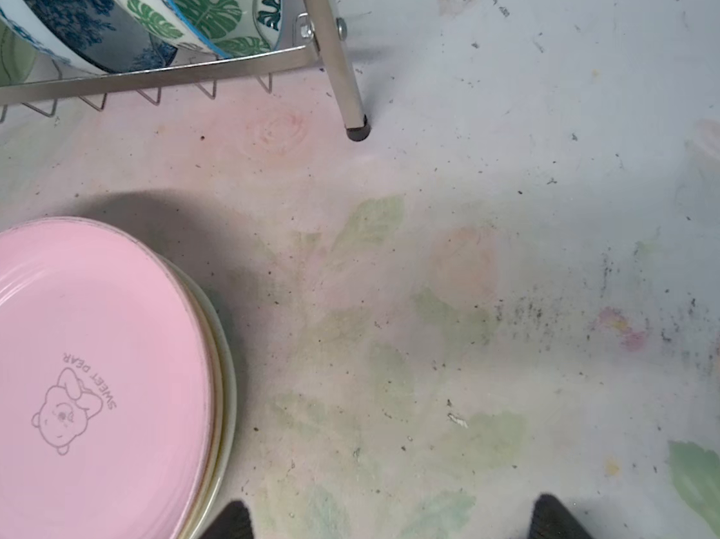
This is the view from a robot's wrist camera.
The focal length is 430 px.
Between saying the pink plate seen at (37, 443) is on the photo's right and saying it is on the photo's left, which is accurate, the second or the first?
The second.

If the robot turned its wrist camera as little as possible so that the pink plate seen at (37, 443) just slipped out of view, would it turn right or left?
Right.

